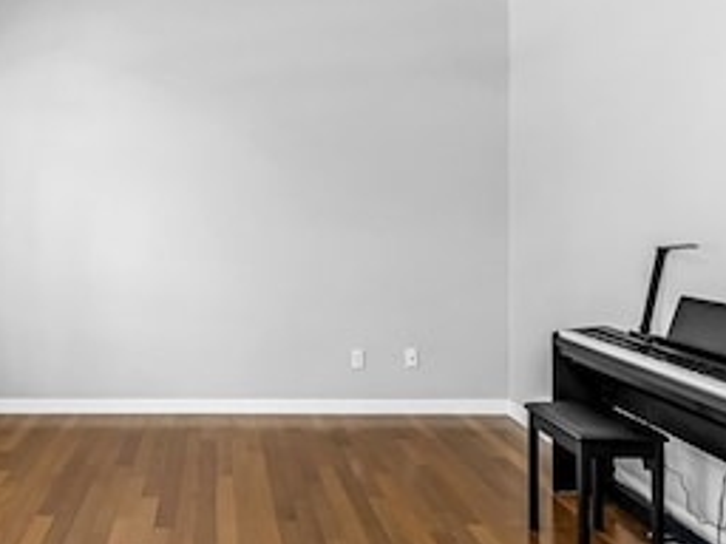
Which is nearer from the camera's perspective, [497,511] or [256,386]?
[497,511]

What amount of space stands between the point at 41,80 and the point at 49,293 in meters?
1.29

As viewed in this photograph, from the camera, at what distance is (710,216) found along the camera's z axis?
3.32 m

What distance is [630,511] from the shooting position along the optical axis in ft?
12.6

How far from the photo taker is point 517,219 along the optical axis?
5287 millimetres

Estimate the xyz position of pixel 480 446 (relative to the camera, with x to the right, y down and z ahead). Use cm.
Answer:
(58, 90, 474)

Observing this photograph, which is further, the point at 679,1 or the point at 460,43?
the point at 460,43

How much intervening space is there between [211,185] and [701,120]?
8.93ft

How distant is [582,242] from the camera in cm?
441

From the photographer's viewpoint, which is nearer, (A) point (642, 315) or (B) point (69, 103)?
(A) point (642, 315)

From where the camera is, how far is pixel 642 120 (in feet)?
12.4

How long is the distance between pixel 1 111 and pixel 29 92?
21cm

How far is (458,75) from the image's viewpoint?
529 cm

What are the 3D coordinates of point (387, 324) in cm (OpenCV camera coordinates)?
(11, 30, 532)

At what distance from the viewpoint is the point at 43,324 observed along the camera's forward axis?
4.95m

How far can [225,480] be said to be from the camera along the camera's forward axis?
12.9ft

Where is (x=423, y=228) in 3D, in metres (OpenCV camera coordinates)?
(0.34, -0.28, 5.31)

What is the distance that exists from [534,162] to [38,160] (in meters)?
2.88

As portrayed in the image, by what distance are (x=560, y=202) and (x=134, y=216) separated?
2.39 meters

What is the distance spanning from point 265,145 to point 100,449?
2.00 m

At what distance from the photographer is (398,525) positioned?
3519 millimetres
